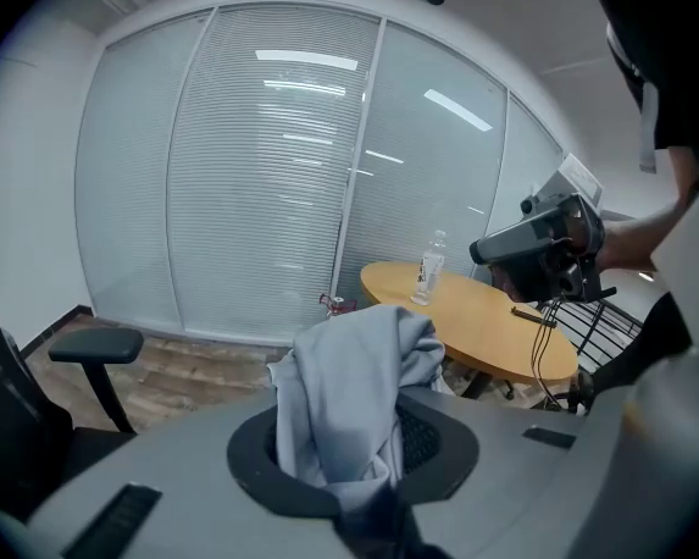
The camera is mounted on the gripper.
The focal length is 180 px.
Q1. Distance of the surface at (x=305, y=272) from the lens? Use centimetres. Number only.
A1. 113.9

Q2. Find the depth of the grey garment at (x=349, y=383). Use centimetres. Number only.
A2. 9.2

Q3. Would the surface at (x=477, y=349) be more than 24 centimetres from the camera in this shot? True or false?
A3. True

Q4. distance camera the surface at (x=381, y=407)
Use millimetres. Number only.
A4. 84

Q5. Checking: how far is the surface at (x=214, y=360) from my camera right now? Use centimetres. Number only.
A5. 98.3

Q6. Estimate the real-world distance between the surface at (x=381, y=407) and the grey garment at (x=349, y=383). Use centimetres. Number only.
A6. 2.1

